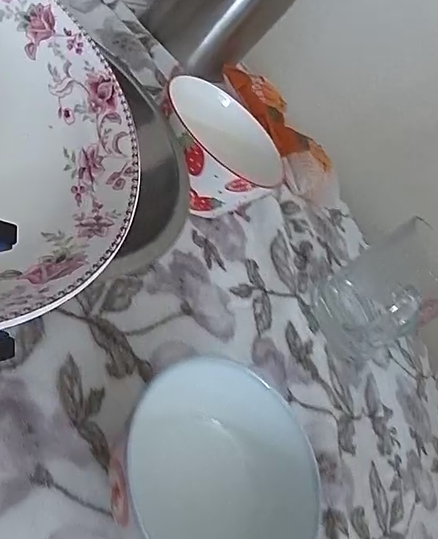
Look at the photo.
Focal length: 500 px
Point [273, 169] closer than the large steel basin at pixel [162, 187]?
nope
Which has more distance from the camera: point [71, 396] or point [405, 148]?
point [405, 148]
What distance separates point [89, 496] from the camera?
~20.2 cm
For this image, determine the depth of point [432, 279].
~35.8 cm
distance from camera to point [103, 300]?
~26.9 cm
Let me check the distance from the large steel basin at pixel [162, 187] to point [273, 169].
~13.7 cm
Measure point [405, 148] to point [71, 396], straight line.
~53.9 cm
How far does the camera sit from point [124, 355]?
~26.0 cm
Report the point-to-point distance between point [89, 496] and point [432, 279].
~28.8 cm
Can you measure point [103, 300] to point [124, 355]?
~3.3 cm
